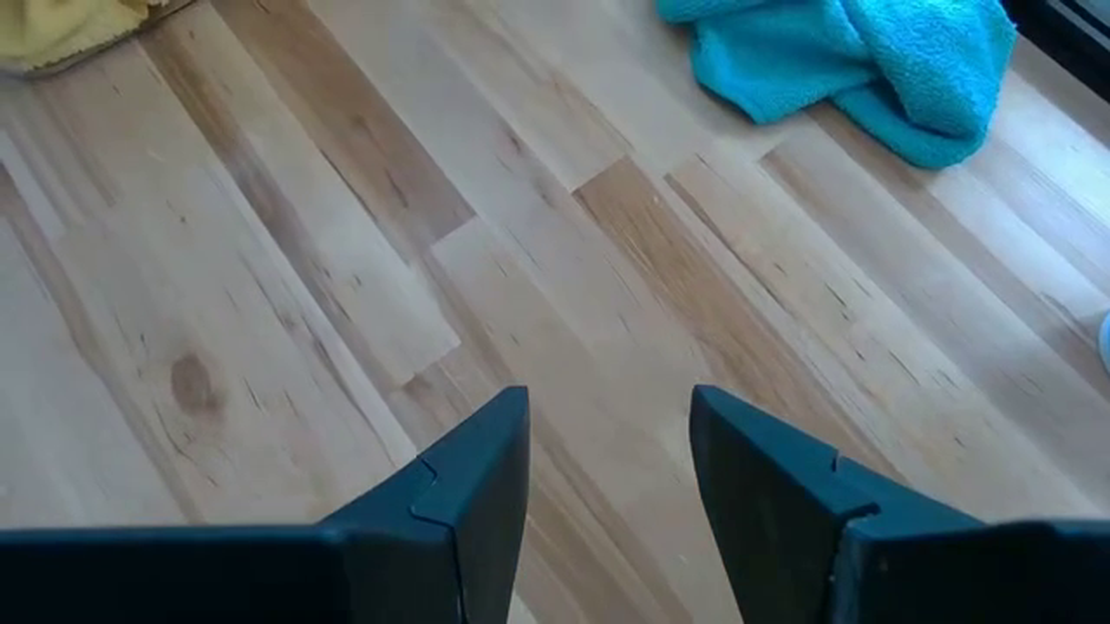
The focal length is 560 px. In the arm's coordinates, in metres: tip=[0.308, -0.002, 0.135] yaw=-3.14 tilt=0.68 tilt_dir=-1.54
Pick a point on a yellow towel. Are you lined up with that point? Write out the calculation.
Yellow towel: at (52, 28)
Spot straight below the gripper: (595, 460)
Gap right in the image ≈ -0.271 m
Gap up in the image ≈ 0.205 m
Image right, in the arm's axes = (cos(yaw), sin(yaw)) = (cos(-3.14), sin(-3.14)) = (-1.000, -0.002)
Image up, in the arm's axes = (-sin(yaw), cos(yaw)) = (0.002, -1.000)
Move = gap right × image right + gap up × image up = -0.271 × (-1.000, -0.002) + 0.205 × (0.002, -1.000) = (0.271, -0.204) m
Target = tip + move = (0.308, -0.002) + (0.271, -0.204) = (0.579, -0.206) m
Distance to move = √(0.271² + (-0.204)²) = 0.339 m
Lined up (within 0.02 m)? 0.339 ≥ 0.02, so no
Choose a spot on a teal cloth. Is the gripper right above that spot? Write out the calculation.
Teal cloth: at (904, 58)
Spot straight below the gripper: (595, 460)
Gap right in the image ≈ 0.158 m
Gap up in the image ≈ 0.195 m
Image right, in the arm's axes = (cos(yaw), sin(yaw)) = (cos(-3.14), sin(-3.14)) = (-1.000, -0.002)
Image up, in the arm's axes = (-sin(yaw), cos(yaw)) = (0.002, -1.000)
Move = gap right × image right + gap up × image up = 0.158 × (-1.000, -0.002) + 0.195 × (0.002, -1.000) = (-0.158, -0.195) m
Target = tip + move = (0.308, -0.002) + (-0.158, -0.195) = (0.150, -0.197) m
Distance to move = √((-0.158)² + (-0.195)²) = 0.251 m
Lined up (within 0.02 m)? 0.251 ≥ 0.02, so no
